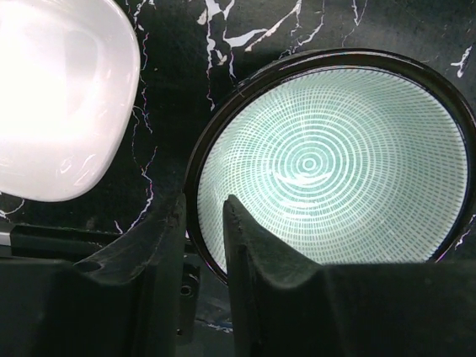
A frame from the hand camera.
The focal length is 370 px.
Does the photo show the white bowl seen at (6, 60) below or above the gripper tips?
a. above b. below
a
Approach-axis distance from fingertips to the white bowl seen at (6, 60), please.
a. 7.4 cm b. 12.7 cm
a
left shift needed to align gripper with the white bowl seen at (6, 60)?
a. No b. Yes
b
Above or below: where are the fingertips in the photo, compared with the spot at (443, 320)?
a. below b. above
b
